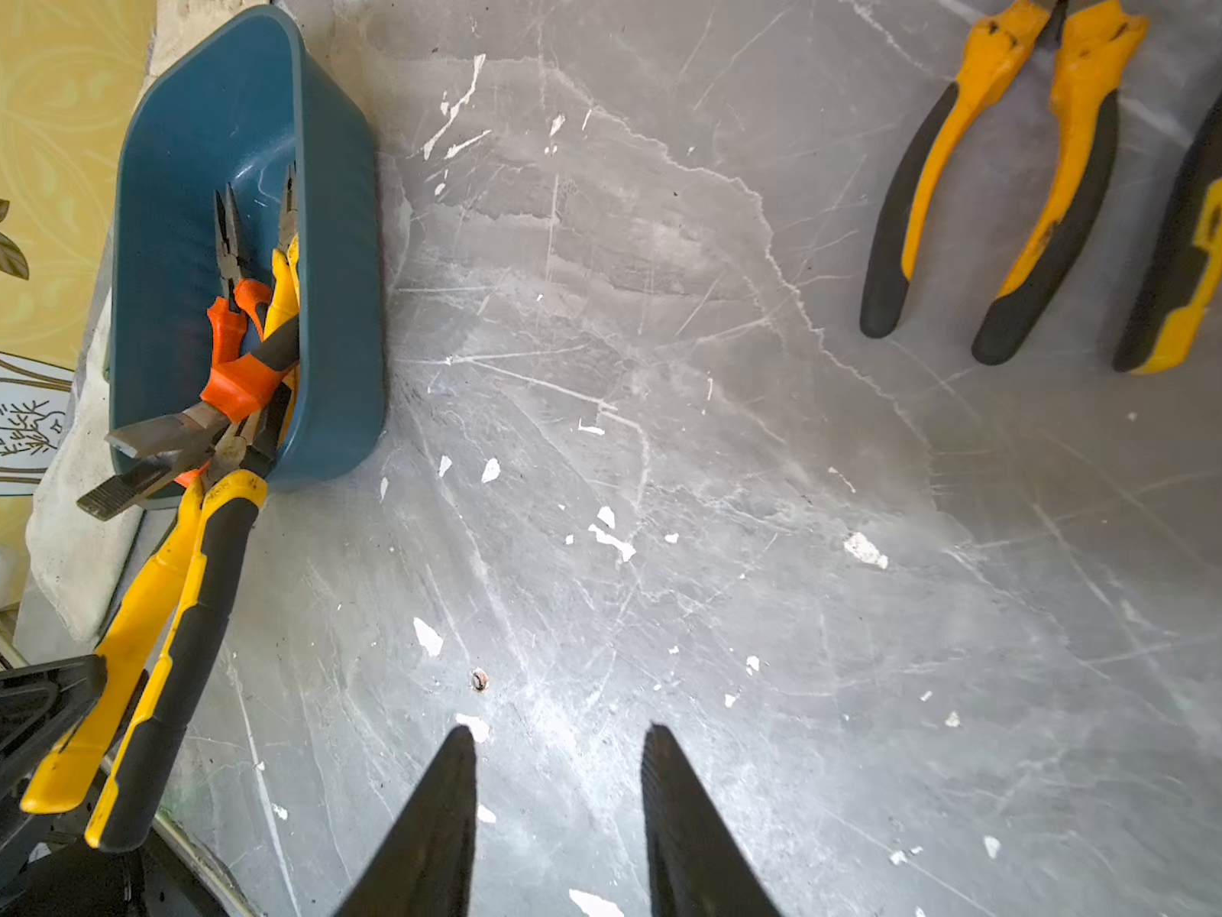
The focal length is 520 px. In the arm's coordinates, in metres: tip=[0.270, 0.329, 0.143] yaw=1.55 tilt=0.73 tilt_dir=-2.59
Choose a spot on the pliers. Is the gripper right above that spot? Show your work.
Pliers: at (1100, 33)
Spot straight below the gripper: (691, 632)
Error right in the image ≈ 0.136 m
Error up in the image ≈ 0.185 m
Image right, in the arm's axes = (cos(yaw), sin(yaw)) = (cos(1.55), sin(1.55)) = (0.021, 1.000)
Image up, in the arm's axes = (-sin(yaw), cos(yaw)) = (-1.000, 0.021)
Move = error right × image right + error up × image up = 0.136 × (0.021, 1.000) + 0.185 × (-1.000, 0.021) = (-0.182, 0.140) m
New position = tip + move = (0.270, 0.329) + (-0.182, 0.140) = (0.088, 0.469) m
Length of the move = √((-0.182)² + 0.140²) = 0.230 m
Lined up (within 0.02 m)? 0.230 ≥ 0.02, so no
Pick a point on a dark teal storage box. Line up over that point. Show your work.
Dark teal storage box: at (244, 106)
Spot straight below the gripper: (691, 632)
Error right in the image ≈ -0.253 m
Error up in the image ≈ 0.282 m
Image right, in the arm's axes = (cos(yaw), sin(yaw)) = (cos(1.55), sin(1.55)) = (0.021, 1.000)
Image up, in the arm's axes = (-sin(yaw), cos(yaw)) = (-1.000, 0.021)
Move = error right × image right + error up × image up = -0.253 × (0.021, 1.000) + 0.282 × (-1.000, 0.021) = (-0.287, -0.247) m
New position = tip + move = (0.270, 0.329) + (-0.287, -0.247) = (-0.017, 0.082) m
Length of the move = √((-0.287)² + (-0.247)²) = 0.379 m
Lined up before the move (within 0.02 m)? 0.379 ≥ 0.02, so no
